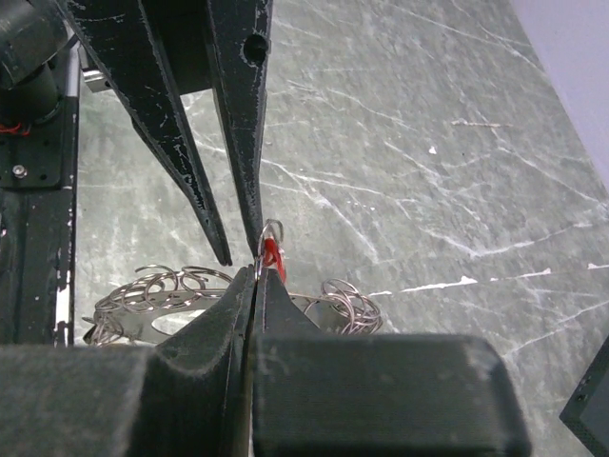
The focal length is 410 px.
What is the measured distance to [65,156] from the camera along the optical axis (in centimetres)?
40.9

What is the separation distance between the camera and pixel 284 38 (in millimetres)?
568

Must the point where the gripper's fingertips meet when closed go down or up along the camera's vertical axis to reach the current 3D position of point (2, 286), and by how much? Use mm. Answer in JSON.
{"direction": "down", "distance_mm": 33}

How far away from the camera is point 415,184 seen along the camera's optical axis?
0.53 metres

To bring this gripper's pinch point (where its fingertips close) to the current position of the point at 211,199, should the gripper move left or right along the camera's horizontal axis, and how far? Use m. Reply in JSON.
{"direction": "left", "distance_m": 0.018}

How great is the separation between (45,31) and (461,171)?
0.49 m

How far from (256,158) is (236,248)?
0.29 metres

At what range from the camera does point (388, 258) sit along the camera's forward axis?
18.65 inches

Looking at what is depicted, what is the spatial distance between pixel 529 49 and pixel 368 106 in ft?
1.19

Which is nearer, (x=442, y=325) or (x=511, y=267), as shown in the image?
(x=442, y=325)

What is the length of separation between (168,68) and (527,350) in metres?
0.49

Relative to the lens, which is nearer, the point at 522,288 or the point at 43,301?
the point at 43,301

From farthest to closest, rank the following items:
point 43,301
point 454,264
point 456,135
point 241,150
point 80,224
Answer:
point 456,135, point 454,264, point 80,224, point 43,301, point 241,150

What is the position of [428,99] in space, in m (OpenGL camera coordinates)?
(0.175, 0.184, -0.598)

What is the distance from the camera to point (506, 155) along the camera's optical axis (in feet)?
1.96

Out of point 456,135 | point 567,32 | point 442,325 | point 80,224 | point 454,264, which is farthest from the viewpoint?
point 567,32

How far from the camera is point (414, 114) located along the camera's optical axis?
1.894ft

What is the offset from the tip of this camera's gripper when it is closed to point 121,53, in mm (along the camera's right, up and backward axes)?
(-35, 67, 37)

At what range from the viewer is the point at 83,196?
0.40 meters

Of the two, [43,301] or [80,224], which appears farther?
[80,224]

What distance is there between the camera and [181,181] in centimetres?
14.2

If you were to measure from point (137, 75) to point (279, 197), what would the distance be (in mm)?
349

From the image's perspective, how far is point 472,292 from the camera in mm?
488

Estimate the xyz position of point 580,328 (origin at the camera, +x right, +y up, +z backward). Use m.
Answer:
(0.328, -0.119, -0.511)

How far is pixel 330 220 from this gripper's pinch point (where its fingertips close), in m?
0.33

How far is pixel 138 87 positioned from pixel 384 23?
0.61 metres

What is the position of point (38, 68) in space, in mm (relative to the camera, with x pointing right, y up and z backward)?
(-245, 148, -360)
